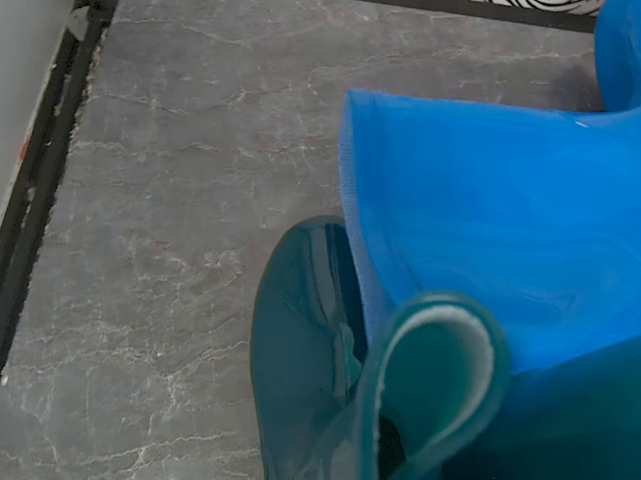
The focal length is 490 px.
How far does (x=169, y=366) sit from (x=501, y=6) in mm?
402

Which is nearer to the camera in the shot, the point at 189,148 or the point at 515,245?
the point at 515,245

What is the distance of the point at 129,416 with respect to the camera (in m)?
0.334

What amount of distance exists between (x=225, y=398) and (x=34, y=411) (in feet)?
0.399

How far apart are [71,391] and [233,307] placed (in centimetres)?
11.3

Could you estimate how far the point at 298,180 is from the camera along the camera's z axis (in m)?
0.377

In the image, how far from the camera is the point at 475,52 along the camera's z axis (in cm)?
40.5

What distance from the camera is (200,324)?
1.144 ft

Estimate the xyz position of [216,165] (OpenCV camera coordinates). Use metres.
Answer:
(-0.076, -0.052, 0.384)

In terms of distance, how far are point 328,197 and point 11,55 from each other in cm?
28.1

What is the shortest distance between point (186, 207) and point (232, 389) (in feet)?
0.422

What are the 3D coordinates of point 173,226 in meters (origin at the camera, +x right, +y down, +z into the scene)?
(-0.104, -0.009, 0.371)

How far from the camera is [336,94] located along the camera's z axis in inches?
15.69

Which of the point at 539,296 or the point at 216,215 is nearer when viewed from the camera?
the point at 539,296

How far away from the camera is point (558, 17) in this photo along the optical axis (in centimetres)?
43.1

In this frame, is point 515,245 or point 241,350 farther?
point 241,350

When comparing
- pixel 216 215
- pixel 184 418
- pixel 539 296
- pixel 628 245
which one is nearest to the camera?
pixel 539 296

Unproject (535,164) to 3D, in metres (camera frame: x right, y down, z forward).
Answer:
(0.122, -0.039, 0.264)

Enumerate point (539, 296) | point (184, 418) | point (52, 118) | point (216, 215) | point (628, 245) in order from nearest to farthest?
point (539, 296) < point (628, 245) < point (184, 418) < point (216, 215) < point (52, 118)

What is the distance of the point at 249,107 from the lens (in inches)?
15.66

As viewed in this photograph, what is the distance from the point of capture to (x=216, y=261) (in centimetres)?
36.2

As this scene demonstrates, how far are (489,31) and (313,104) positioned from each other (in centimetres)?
16.5

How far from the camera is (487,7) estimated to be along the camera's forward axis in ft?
1.423
